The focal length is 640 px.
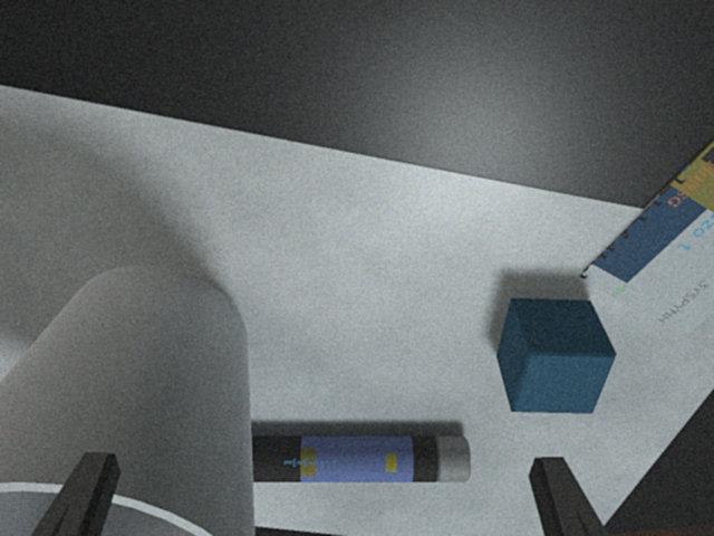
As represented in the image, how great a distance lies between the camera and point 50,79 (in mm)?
175

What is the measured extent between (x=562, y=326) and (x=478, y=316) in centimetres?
3.0

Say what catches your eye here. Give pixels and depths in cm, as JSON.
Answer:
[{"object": "block", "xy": [553, 355], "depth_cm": 20.2}, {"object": "marker", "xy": [360, 459], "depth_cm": 25.4}, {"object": "cup", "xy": [138, 402], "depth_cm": 15.7}]

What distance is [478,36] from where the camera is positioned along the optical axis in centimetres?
17.0

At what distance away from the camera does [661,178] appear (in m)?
0.197

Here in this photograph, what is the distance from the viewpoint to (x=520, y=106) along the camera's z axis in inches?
7.17

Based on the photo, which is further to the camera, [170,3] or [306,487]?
[306,487]

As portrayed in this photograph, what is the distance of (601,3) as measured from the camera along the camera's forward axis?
0.166 meters

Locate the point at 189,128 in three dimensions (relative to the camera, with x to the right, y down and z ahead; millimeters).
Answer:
(-49, -40, 184)

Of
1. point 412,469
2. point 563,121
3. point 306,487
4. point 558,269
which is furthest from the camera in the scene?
point 306,487

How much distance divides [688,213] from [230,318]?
15.3cm

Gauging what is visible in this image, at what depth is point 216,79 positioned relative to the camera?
0.176 m

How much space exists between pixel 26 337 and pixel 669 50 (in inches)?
9.07

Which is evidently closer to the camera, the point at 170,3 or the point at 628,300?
the point at 170,3

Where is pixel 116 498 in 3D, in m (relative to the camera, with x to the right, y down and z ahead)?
(-0.051, 0.049, 0.134)

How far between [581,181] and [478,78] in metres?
0.049

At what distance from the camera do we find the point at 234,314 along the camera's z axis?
0.221 m

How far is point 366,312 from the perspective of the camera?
0.227 m
